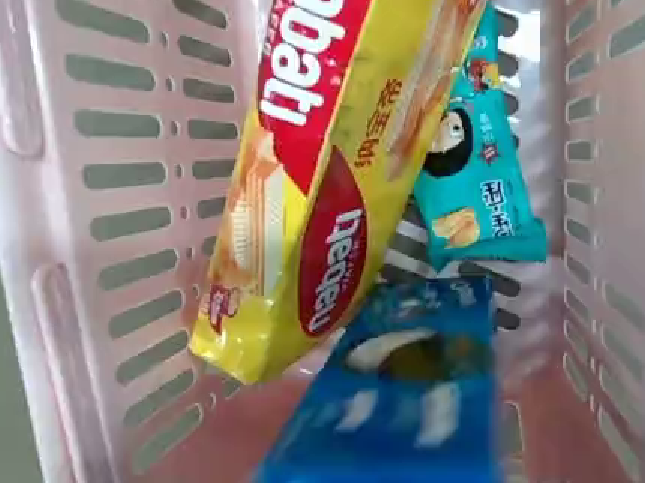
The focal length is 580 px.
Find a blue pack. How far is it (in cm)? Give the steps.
Location: (380, 479)
Opposite edges: (259, 474), (497, 459)
Apparent span = sqrt((497 - 259)**2 + (474 - 459)**2) = 238 px
Physical span ~ 5.7 cm
Distance from the camera = focal length * physical span / apparent span = 580 * 5.7 / 238 = 13.9 cm
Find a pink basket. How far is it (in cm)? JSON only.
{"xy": [107, 36], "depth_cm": 19.2}
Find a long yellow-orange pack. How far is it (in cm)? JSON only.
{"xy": [377, 6], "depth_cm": 16.8}
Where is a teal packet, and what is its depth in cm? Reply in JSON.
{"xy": [470, 186], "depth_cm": 25.6}
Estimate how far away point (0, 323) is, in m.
0.345
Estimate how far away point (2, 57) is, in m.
0.156
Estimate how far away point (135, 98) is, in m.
0.207
